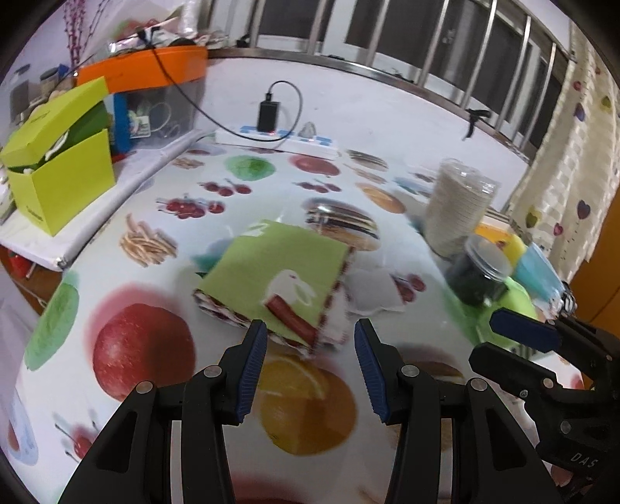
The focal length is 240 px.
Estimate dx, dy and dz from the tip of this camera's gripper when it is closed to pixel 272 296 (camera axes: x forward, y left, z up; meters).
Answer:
(0.035, 0.025, 0.012)

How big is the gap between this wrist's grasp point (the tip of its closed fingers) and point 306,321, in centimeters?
3.6

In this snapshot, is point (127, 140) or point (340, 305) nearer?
point (340, 305)

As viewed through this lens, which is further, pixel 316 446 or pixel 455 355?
pixel 455 355

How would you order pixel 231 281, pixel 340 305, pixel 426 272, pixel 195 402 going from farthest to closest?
pixel 426 272
pixel 340 305
pixel 231 281
pixel 195 402

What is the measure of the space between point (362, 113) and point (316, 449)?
0.620 metres

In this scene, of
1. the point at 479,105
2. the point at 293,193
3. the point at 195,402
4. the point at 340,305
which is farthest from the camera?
the point at 479,105

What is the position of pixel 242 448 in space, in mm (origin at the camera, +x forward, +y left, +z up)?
(110, 41, -113)

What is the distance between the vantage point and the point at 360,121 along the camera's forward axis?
0.503 meters

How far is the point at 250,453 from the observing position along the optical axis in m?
0.109

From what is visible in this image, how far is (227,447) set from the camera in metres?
0.108

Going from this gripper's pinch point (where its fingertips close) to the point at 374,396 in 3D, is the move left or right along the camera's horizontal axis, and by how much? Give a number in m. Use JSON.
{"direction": "right", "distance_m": 0.025}

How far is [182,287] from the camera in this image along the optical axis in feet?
0.585

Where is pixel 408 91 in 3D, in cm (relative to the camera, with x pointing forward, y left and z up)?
(43.5, -24.2, 42.1)

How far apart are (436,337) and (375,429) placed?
109 mm

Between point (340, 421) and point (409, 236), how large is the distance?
254mm

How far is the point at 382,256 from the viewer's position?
264 mm

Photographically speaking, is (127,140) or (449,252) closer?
(449,252)

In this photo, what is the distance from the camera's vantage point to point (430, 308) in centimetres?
22.2

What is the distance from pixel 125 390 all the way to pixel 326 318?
0.159m

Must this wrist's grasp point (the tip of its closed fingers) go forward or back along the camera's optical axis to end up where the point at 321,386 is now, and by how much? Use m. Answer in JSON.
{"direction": "forward", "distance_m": 0.021}

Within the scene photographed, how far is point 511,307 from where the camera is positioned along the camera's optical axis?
0.545ft

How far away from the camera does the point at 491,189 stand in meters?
0.213

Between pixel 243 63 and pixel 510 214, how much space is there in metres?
0.937

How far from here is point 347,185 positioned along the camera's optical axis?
1.232 ft

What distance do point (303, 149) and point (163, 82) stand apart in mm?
309

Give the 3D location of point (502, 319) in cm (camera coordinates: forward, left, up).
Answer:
(11.9, -13.0, -3.8)
